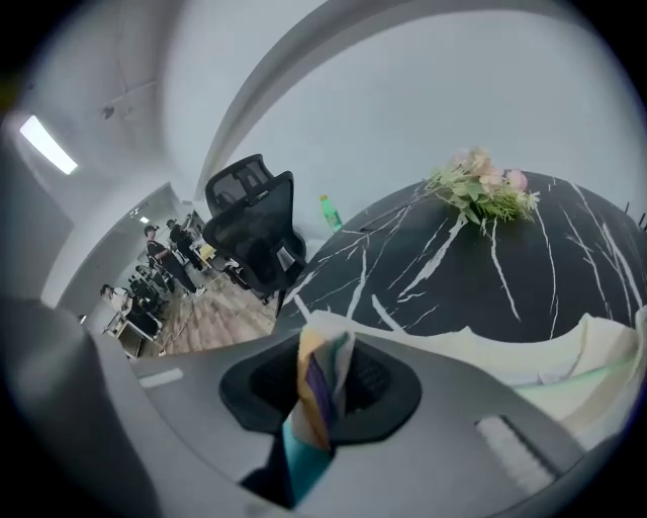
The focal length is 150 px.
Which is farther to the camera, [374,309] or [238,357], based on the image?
[374,309]

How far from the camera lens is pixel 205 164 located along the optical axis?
133.6 centimetres

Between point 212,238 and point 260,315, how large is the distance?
1043 millimetres

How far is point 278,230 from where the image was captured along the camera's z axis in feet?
2.81

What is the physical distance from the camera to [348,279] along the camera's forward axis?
8.74 inches

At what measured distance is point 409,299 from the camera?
6.14 inches

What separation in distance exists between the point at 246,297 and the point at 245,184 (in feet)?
4.96

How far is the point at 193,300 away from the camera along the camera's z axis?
2371mm

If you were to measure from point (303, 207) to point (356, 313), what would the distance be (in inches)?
44.93

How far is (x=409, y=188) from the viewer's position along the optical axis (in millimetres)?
373

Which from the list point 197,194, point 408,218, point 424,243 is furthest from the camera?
point 197,194

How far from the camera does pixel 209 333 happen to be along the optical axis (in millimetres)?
1427

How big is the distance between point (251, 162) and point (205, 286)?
3.15m

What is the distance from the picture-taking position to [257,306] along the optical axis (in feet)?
4.76

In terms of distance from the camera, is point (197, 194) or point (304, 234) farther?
point (197, 194)

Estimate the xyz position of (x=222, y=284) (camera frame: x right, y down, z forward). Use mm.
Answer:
(-1750, 518, 2242)

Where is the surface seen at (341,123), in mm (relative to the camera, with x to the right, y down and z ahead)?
(70, -652, 627)

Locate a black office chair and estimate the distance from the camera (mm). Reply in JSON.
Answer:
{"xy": [254, 228], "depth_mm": 681}
